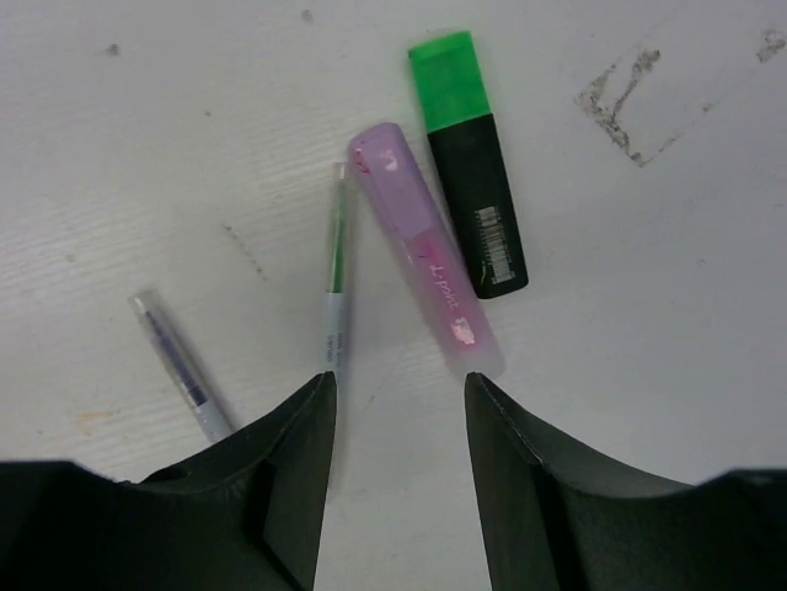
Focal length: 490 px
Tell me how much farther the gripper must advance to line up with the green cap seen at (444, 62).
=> 0.107 m
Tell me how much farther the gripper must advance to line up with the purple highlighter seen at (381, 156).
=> 0.083 m
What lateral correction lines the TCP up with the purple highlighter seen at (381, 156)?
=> 0.007 m to the left
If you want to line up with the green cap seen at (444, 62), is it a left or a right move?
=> right
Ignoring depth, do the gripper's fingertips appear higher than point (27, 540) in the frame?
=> yes
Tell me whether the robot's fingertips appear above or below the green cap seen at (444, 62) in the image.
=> below
